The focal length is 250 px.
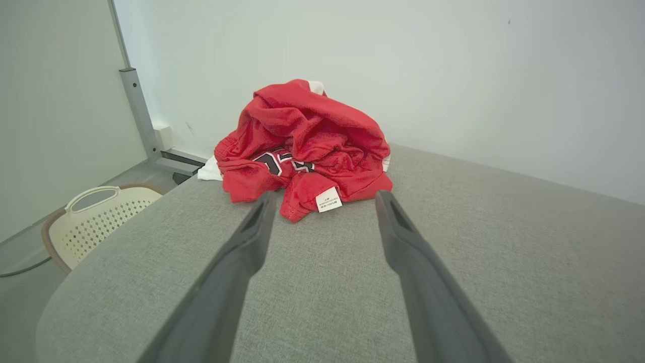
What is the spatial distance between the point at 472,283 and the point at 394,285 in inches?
2.93

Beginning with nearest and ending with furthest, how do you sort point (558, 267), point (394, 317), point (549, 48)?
point (394, 317), point (558, 267), point (549, 48)

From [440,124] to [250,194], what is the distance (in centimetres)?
51.1

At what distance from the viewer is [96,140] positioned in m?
0.665

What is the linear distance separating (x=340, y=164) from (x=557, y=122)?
0.546 m

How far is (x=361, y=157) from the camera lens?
0.333 meters

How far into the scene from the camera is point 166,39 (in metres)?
0.713

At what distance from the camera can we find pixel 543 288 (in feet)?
0.740

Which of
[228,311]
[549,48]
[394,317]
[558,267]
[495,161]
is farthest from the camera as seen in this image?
[495,161]

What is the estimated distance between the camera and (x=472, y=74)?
1.733 ft

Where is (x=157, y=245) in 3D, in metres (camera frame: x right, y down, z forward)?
(-0.178, 0.055, 0.254)

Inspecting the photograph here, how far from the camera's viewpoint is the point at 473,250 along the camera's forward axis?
25.5cm

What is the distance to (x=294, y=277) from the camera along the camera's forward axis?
0.741 feet

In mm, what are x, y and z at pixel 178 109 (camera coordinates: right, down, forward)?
(-507, -290, 825)

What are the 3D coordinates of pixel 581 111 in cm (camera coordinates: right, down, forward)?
(53.8, -17.5, 49.5)

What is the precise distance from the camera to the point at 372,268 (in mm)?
234

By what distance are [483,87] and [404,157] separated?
292 millimetres

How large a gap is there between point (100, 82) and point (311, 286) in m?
0.834

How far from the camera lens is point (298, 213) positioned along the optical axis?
0.269m

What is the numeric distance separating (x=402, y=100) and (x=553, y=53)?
29.9 cm

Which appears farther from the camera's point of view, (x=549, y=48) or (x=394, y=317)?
(x=549, y=48)

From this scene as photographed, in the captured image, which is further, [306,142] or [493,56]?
[493,56]

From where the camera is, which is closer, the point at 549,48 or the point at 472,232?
the point at 472,232
